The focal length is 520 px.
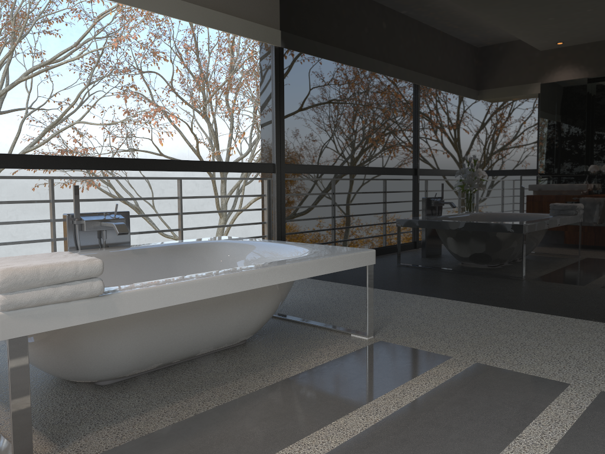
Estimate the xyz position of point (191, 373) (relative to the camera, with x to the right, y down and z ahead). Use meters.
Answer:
(-0.52, 0.71, 2.44)

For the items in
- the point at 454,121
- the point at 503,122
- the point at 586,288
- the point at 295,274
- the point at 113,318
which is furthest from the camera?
the point at 454,121

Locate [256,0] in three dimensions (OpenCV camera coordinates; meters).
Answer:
(-0.41, -2.00, 4.73)

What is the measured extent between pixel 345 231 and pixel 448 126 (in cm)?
126

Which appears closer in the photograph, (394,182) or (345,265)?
(345,265)

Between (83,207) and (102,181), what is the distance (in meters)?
13.0

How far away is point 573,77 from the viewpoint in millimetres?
3299

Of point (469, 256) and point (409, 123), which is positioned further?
point (409, 123)

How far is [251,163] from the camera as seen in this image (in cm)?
482

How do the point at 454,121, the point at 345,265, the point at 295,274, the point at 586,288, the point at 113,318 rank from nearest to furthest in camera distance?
the point at 113,318
the point at 295,274
the point at 345,265
the point at 586,288
the point at 454,121

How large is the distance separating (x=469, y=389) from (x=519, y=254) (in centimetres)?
165

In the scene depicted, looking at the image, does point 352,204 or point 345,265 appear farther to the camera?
point 352,204

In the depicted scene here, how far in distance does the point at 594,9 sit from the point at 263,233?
6.59 m

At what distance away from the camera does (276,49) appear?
4.96 m

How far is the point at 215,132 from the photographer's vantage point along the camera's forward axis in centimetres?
1912

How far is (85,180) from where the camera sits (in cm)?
1787

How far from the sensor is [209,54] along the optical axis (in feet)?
61.8

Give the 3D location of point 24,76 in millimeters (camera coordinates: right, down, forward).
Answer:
(-7704, -4022, 14520)

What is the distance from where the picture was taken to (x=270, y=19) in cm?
488

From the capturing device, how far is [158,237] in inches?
223

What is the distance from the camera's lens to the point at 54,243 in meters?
6.03

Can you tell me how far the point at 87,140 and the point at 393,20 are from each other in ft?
10.2

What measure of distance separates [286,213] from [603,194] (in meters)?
2.71
